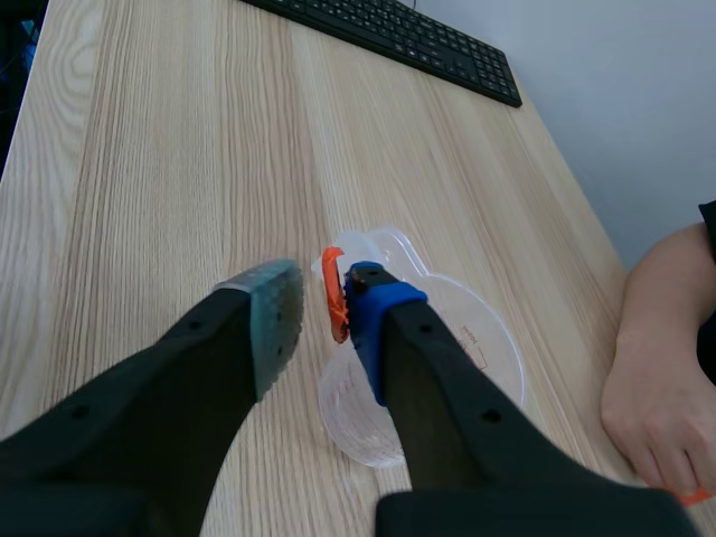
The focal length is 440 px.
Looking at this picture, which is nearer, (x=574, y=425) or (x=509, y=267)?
(x=574, y=425)

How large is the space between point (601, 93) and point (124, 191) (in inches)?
27.46

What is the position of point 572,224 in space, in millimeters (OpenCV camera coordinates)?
(247, -50, 518)

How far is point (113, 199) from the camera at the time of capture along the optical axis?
0.874ft

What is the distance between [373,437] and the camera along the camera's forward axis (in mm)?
214

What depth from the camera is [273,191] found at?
0.331 metres

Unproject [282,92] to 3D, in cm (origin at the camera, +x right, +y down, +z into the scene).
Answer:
(-7.5, -15.9, 39.9)

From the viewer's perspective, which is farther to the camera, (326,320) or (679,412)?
(679,412)

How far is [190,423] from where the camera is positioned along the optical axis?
0.264 feet

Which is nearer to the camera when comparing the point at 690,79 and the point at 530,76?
the point at 690,79

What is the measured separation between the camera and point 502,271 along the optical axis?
40.9cm

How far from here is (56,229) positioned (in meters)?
0.241

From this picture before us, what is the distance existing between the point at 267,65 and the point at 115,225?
0.231m

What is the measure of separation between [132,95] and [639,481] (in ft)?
1.606

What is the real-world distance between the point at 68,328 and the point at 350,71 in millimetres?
377

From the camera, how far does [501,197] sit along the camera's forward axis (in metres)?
0.478

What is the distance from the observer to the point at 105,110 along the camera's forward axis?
11.73 inches
